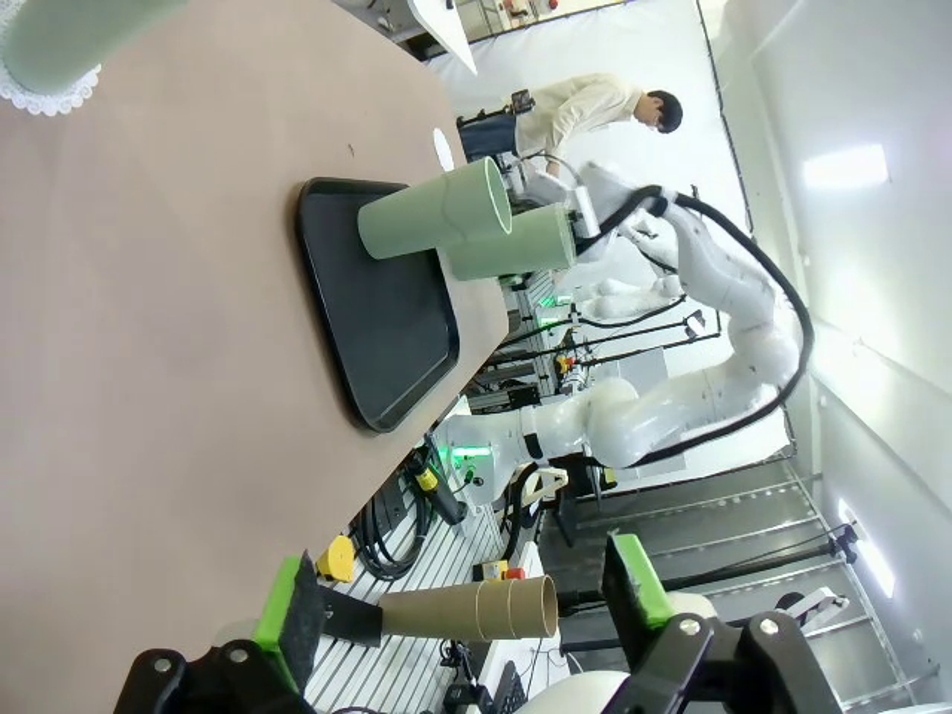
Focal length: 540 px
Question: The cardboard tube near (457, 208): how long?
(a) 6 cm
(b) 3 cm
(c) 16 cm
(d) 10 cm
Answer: (c)

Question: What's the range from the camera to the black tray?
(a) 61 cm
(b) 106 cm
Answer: (a)

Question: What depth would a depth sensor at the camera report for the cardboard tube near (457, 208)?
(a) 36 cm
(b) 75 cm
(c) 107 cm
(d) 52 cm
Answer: (d)

